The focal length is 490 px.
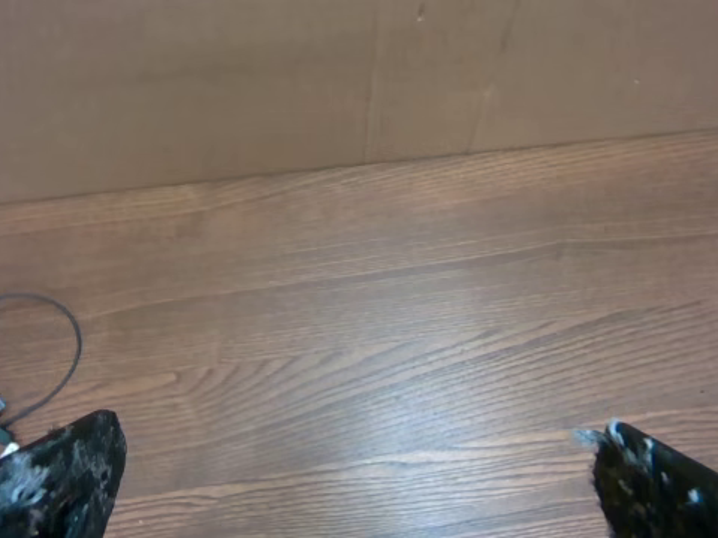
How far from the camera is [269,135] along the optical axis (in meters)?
0.596

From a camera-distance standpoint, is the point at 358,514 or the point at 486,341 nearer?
the point at 358,514

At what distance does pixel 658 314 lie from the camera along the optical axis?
1.921 feet

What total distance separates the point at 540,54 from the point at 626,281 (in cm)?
29.6

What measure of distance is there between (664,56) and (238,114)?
510 millimetres

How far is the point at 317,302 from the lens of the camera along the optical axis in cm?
58.3

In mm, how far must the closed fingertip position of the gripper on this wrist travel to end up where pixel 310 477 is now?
447

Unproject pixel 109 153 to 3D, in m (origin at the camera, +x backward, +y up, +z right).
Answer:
(-0.583, 0.139, -0.297)

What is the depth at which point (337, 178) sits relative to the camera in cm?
65.9

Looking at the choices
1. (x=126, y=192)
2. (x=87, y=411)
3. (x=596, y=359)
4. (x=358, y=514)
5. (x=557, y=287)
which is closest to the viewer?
(x=358, y=514)

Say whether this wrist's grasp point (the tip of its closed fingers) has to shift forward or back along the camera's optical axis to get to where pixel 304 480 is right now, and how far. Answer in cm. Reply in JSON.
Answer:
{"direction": "forward", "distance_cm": 40.5}

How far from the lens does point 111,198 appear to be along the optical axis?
63.8 cm

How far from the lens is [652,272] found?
0.609 metres

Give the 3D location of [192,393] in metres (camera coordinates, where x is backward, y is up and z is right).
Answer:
(-0.534, -0.137, -0.182)

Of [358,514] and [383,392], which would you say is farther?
[383,392]

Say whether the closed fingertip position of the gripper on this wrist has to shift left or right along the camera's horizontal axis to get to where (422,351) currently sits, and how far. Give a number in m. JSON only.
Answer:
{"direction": "right", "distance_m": 0.073}

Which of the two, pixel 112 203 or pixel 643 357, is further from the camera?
pixel 112 203

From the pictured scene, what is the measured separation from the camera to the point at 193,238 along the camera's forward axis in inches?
24.26

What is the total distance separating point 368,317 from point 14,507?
1.681 feet

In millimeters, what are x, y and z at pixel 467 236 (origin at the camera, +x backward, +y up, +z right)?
(-625, 41, 140)

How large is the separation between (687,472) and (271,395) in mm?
499

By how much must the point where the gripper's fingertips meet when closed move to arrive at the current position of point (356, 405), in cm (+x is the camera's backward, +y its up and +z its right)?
(-43.7, -11.6, -0.3)

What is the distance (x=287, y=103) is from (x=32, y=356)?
0.406 m

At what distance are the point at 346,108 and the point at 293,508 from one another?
0.442m

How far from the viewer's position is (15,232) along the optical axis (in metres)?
0.614

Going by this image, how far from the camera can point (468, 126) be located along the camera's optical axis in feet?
2.081

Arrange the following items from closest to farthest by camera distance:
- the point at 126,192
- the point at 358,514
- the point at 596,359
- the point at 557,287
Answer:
the point at 358,514 < the point at 596,359 < the point at 557,287 < the point at 126,192
